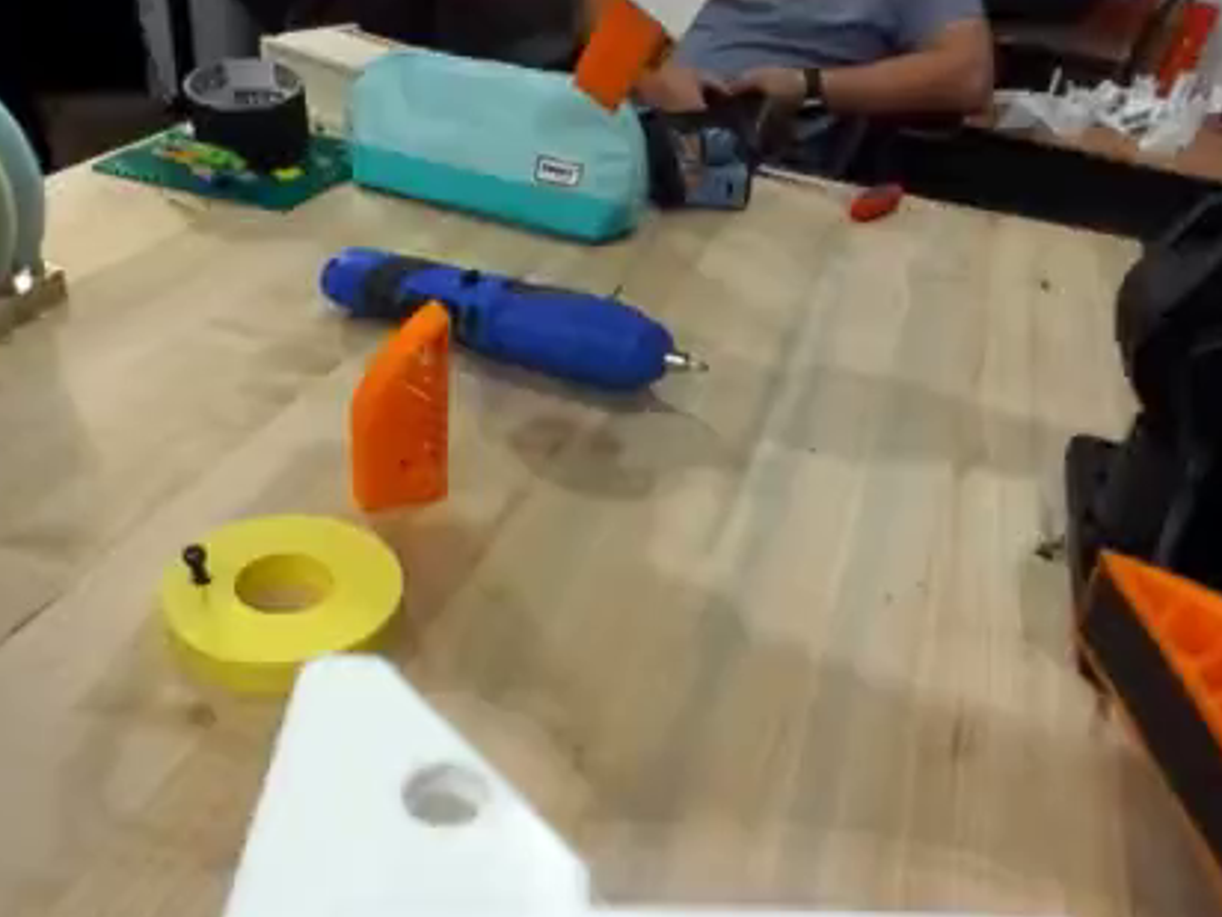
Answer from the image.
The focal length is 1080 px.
[request] How long would the teal pouch seen at (502, 140) be if I held it up to a ruler? Reply in plain English.
[reply] It's about 22.9 cm long.
[request] The teal pouch seen at (502, 140): how wide? Reply in plain English.
[reply] About 10.3 cm.
[request] Can you tell how far the teal pouch seen at (502, 140) is from the camera? Reply in plain English.
[reply] I'd estimate 76.1 cm.
[request] Compute the norm of the vector from the teal pouch seen at (502, 140) to the small black screw seen at (194, 562). Reply in plain English.
[reply] Approximately 46.9 cm.
